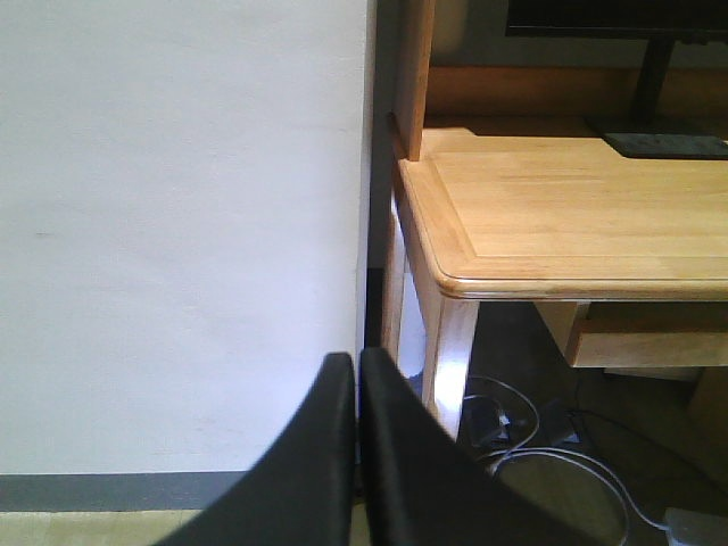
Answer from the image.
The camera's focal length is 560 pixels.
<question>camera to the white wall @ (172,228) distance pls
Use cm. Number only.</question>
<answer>80.1</answer>
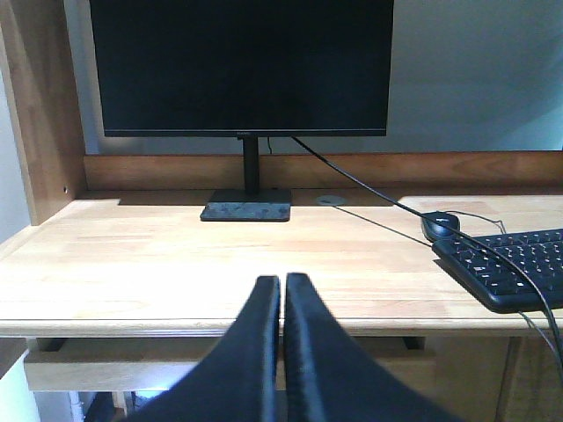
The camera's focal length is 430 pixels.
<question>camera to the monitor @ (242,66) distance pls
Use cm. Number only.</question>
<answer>82.8</answer>
